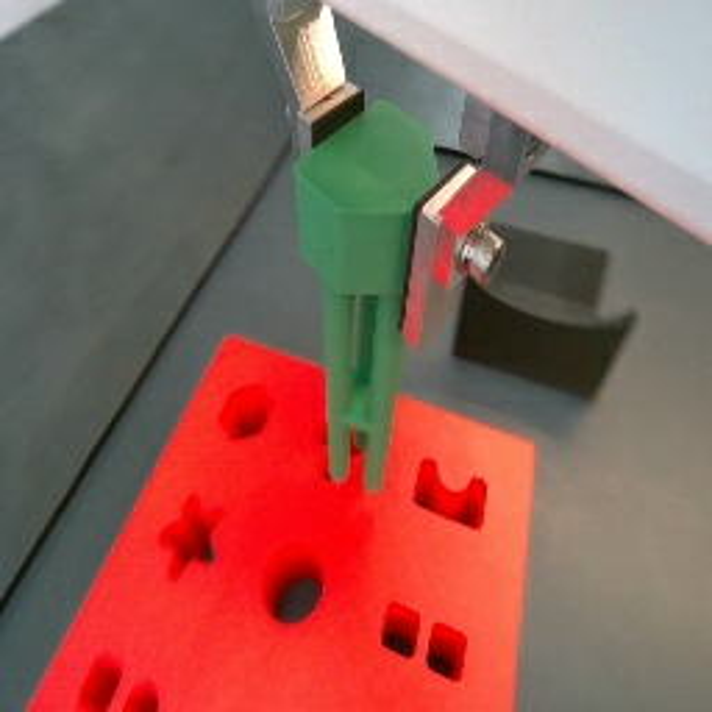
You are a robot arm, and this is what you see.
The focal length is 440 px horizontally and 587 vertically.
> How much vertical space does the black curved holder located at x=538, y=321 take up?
In this pose, the height of the black curved holder located at x=538, y=321 is 6.2 cm.
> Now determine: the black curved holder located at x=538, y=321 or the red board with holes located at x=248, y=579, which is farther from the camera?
Ranking the black curved holder located at x=538, y=321 and the red board with holes located at x=248, y=579 by depth, the farther comes out as the black curved holder.
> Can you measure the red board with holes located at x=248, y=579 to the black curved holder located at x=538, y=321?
In the real scene, the red board with holes located at x=248, y=579 and the black curved holder located at x=538, y=321 are separated by 24.3 cm, point to point.
